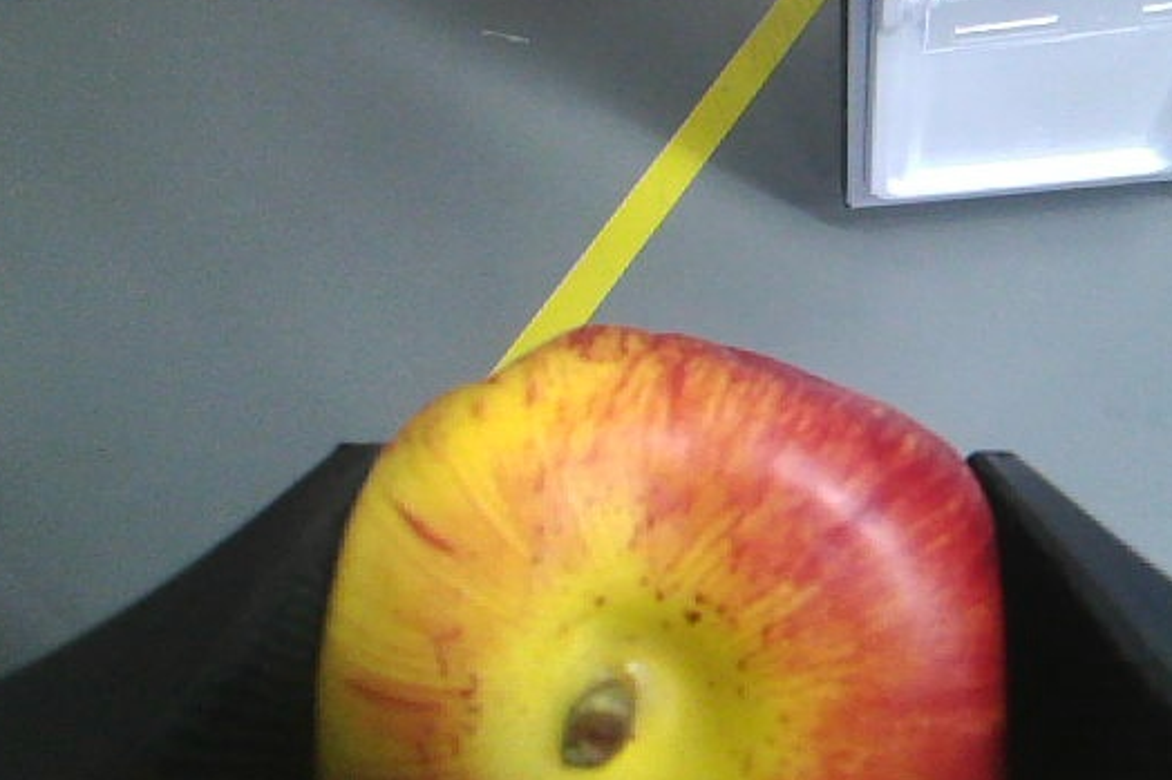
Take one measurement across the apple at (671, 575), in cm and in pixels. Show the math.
Actual span ≈ 6.0 cm
Edge pixels: (336, 575), (998, 575)
Apparent span = 998 − 336 = 662 px
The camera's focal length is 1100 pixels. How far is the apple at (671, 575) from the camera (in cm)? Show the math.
Depth = focal length × actual span / apparent span = 1100 × 6.0 / 662 = 10.0 cm
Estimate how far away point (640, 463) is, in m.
0.099
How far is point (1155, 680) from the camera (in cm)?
7.8
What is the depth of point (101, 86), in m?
1.500
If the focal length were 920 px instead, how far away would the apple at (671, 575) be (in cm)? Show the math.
Depth = focal length × actual span / apparent span = 920 × 6.0 / 662 = 8.3 cm
